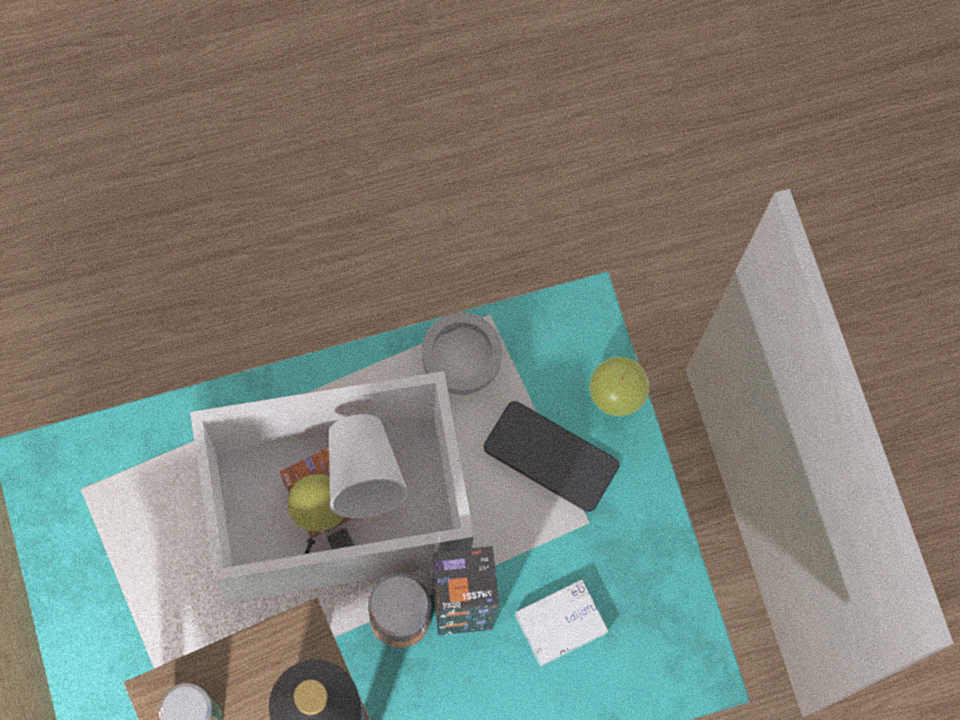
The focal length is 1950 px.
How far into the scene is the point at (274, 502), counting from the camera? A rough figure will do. 2.4 metres.
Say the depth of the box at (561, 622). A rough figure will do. 2.4 metres.
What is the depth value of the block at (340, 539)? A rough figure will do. 2.4 metres.
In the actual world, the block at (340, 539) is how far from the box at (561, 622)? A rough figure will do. 0.3 metres.
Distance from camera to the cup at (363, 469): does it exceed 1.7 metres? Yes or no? Yes.
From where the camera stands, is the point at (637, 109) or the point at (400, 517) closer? The point at (400, 517).
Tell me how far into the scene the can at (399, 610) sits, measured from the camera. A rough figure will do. 2.3 metres.
